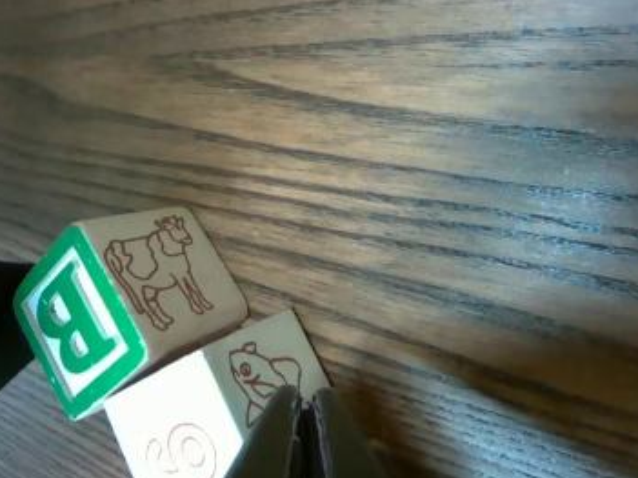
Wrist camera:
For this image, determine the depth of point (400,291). 11.1cm
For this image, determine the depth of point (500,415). 10.5cm
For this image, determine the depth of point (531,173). 9.6cm
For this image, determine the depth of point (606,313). 9.4cm
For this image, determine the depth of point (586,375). 9.7cm
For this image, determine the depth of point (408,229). 10.8cm
